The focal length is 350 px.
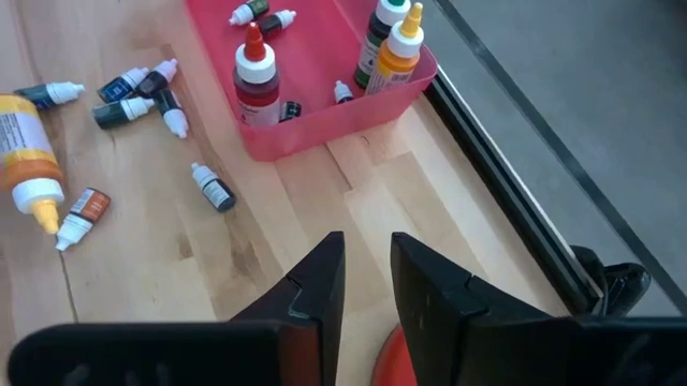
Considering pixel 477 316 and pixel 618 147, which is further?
pixel 618 147

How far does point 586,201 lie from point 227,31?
162.0 centimetres

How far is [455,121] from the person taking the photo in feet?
1.186

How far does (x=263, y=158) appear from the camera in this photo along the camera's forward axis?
0.314 metres

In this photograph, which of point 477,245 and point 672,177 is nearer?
point 477,245

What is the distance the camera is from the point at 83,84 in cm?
32.5

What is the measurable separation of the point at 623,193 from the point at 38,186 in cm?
194.5

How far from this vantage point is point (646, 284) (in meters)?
0.290

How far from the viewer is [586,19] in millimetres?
2014

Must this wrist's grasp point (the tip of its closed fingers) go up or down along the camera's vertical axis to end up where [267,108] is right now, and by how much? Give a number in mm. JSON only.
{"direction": "up", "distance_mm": 86}

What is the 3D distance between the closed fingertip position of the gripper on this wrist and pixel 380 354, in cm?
19.1

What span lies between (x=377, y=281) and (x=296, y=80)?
0.720 feet

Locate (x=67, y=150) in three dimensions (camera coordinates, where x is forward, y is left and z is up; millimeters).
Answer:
(296, 235, 37)

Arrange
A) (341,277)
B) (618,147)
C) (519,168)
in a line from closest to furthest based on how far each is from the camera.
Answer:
(341,277) < (519,168) < (618,147)

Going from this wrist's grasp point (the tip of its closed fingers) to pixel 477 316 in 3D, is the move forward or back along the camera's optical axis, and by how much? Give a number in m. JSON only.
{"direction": "back", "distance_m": 0.049}

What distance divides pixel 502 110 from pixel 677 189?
2.879ft

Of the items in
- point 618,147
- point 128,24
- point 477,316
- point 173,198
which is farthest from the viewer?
point 618,147

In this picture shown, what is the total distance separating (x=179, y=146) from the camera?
31.5 centimetres

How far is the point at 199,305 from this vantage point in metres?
0.264

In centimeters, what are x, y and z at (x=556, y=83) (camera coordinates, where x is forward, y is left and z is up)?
(175.4, -108.7, 55.9)

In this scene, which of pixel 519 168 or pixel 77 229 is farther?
pixel 519 168

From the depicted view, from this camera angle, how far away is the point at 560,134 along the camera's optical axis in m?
1.614

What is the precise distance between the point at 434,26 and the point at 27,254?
1.915m

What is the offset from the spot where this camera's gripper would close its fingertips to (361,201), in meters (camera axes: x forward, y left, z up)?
(0.213, -0.007, 0.011)

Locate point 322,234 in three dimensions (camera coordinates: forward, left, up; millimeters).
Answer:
(304, 17, -35)

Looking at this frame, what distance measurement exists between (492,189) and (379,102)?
14.4 cm

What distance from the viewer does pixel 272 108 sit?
28.1cm
